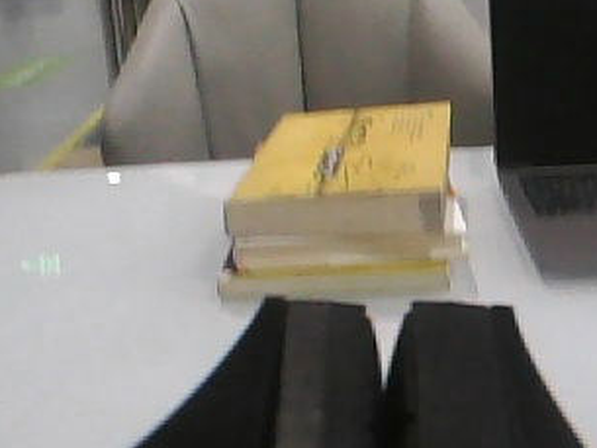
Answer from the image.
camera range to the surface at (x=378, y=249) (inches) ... 24.8
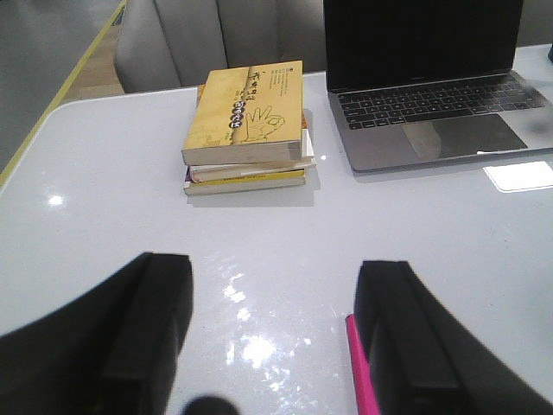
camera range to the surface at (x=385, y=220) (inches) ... 18.7
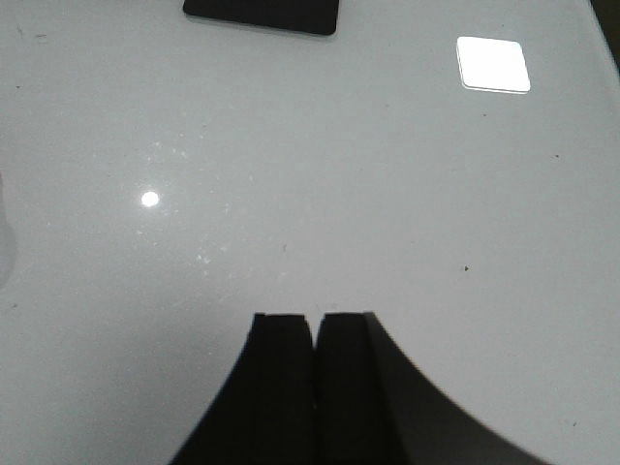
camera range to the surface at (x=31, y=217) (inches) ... 14.9
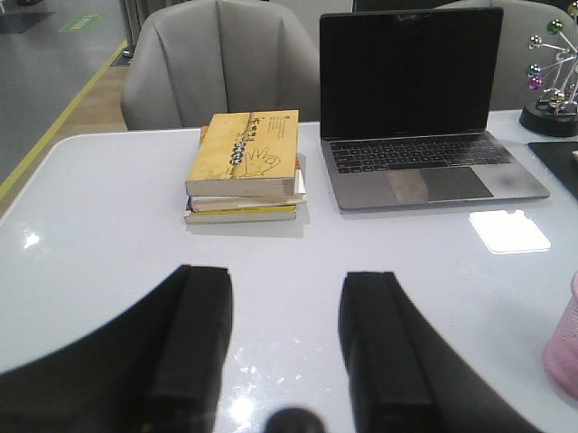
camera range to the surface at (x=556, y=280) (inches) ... 20.0
